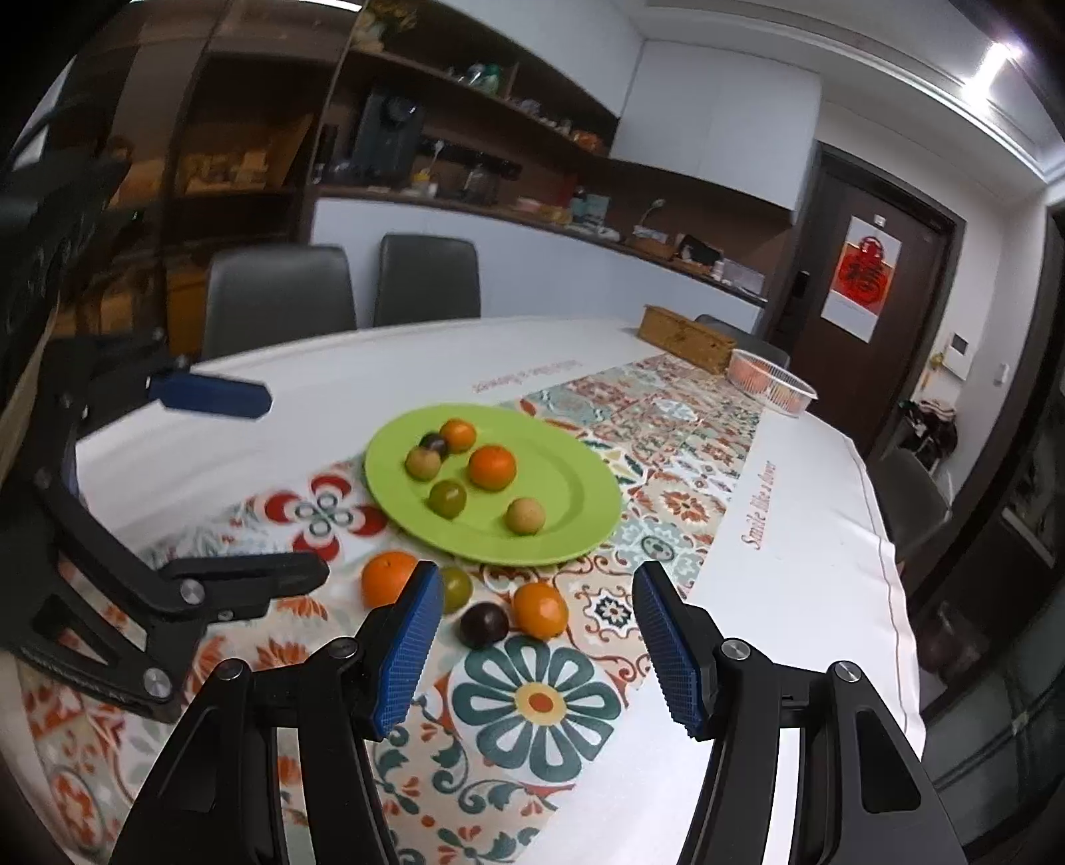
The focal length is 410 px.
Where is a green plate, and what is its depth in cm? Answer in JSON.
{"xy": [578, 494], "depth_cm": 35.8}
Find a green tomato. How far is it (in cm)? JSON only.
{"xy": [456, 581], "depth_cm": 23.0}
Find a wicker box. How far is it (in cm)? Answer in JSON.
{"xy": [663, 329], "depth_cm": 102.6}
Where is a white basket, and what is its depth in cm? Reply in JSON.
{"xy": [752, 373], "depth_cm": 86.9}
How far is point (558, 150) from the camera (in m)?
1.823
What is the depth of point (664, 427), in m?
0.573
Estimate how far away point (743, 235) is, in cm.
174.9
